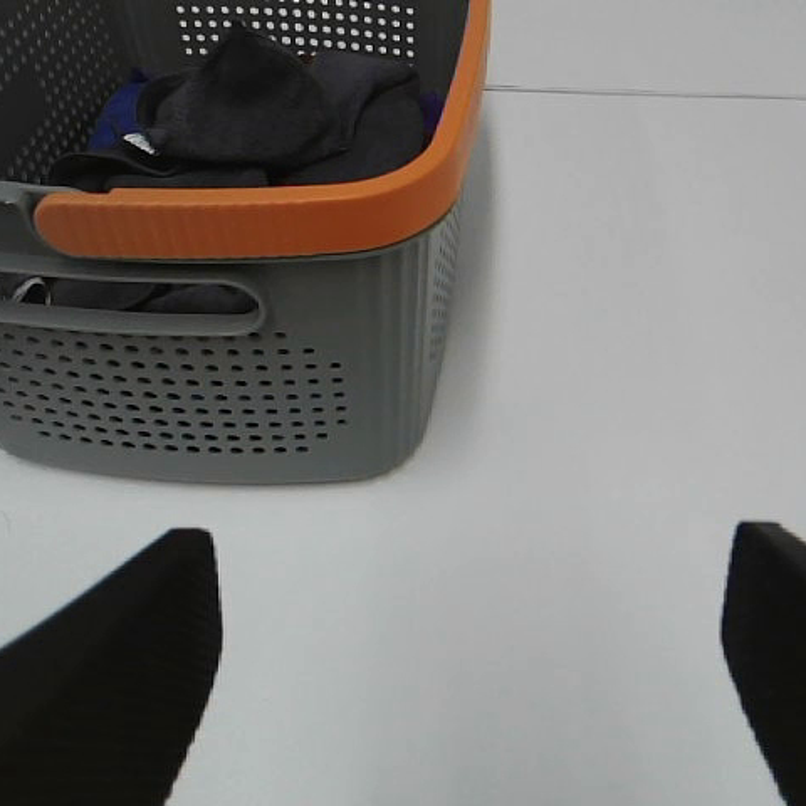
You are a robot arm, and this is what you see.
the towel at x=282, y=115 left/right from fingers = 9.5 cm to the left.
